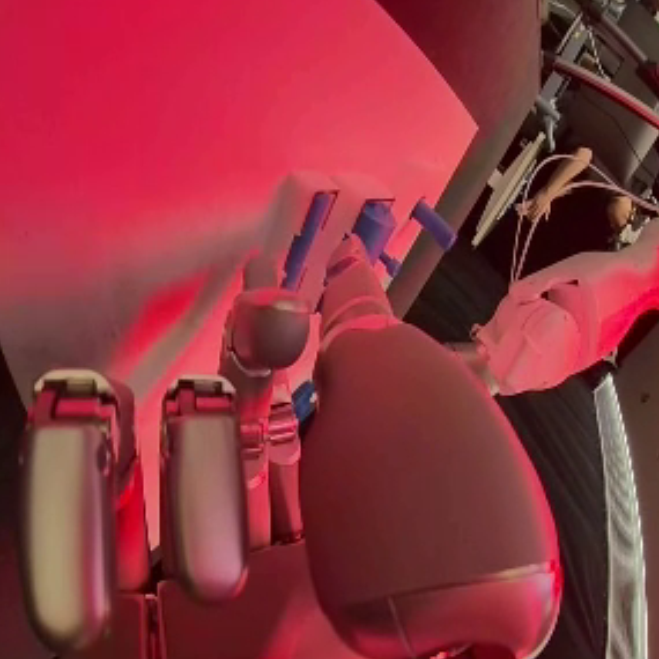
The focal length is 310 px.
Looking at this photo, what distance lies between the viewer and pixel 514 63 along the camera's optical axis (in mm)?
272

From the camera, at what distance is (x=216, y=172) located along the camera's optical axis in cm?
9.3

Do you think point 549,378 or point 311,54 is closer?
point 311,54

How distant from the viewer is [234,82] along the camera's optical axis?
7.9 centimetres

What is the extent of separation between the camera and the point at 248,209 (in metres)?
0.116

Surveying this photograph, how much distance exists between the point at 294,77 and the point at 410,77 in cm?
8.5

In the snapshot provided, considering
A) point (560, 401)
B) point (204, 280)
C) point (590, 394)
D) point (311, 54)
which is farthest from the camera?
point (590, 394)

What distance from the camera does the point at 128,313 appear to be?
0.095m

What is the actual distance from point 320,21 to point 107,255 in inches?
3.57

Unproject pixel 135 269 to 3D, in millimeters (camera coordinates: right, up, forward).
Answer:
(-62, 17, 88)

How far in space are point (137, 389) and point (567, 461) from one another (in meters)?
2.237

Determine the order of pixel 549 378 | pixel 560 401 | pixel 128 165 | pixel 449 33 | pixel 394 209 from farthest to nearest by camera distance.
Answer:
pixel 560 401 → pixel 549 378 → pixel 394 209 → pixel 449 33 → pixel 128 165

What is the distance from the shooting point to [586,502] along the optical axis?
1.447 meters

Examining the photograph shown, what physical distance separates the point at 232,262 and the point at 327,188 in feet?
0.159

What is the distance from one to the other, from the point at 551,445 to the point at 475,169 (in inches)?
68.36

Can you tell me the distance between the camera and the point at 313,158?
5.06 inches

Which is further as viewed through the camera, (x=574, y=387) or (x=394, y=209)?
(x=574, y=387)

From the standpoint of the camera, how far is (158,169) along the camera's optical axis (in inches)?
3.01

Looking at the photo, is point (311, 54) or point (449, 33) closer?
point (311, 54)

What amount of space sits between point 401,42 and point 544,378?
34.9cm

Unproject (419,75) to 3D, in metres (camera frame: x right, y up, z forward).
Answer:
(0.051, 0.116, 0.151)

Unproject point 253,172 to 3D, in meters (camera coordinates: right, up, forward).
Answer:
(-0.027, 0.047, 0.107)

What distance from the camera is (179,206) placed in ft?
0.293
